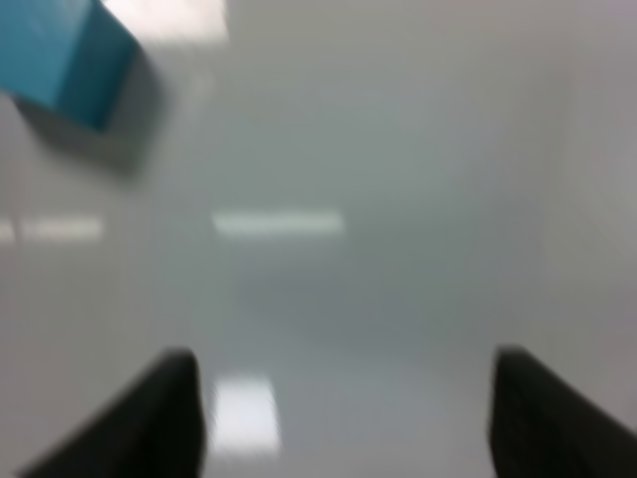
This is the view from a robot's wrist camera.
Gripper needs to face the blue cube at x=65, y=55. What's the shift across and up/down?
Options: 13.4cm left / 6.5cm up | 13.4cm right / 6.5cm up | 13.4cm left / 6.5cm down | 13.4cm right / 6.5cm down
13.4cm left / 6.5cm up
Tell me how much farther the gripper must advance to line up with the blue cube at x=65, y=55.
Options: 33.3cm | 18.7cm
18.7cm
